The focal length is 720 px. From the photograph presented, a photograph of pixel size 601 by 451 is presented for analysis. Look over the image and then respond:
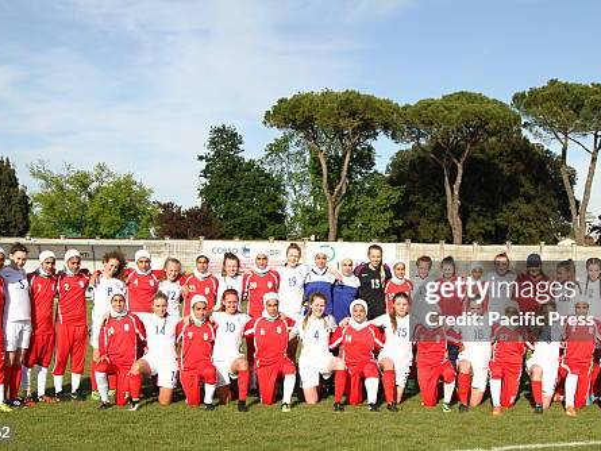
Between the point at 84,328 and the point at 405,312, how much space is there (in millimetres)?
3824

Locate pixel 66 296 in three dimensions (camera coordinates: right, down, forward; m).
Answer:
(-2.72, 0.83, 8.59)

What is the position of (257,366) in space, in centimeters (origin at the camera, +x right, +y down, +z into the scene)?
(-50, 164, 846)

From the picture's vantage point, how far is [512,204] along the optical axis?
45.6m

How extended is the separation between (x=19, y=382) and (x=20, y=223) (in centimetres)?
5582

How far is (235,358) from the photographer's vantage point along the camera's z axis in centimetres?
840

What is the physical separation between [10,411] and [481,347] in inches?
205

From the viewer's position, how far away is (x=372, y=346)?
8415 millimetres

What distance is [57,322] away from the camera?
344 inches

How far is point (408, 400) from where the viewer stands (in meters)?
8.63

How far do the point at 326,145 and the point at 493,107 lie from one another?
9786mm

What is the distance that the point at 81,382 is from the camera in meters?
9.80

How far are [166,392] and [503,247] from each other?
2044 centimetres

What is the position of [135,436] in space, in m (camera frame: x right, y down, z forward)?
(-1.53, 1.97, 6.83)

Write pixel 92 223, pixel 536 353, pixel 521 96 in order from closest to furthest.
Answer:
pixel 536 353, pixel 521 96, pixel 92 223

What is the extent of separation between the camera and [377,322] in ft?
28.3

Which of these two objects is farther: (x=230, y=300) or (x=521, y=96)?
(x=521, y=96)

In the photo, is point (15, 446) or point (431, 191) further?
point (431, 191)

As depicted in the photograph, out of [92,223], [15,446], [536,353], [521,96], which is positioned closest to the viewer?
[15,446]

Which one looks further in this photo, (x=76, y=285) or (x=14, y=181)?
(x=14, y=181)

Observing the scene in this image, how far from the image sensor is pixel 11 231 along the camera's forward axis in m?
59.7

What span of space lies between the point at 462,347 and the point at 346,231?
37219 mm

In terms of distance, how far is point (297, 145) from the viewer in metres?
49.5
